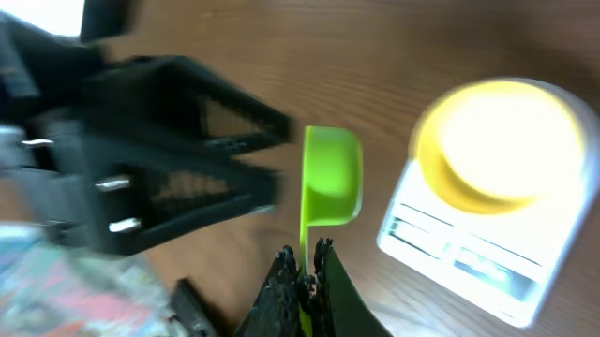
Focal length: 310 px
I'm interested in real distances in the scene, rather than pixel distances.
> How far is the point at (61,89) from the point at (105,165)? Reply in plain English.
4.8 cm
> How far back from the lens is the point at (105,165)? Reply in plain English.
Close to 10.7 cm.
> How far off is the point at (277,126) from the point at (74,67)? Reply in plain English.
It's about 9.9 cm.
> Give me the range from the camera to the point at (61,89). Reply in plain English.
Roughly 12.6 cm.
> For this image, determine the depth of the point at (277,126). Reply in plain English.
It's roughly 17.6 cm from the lens.
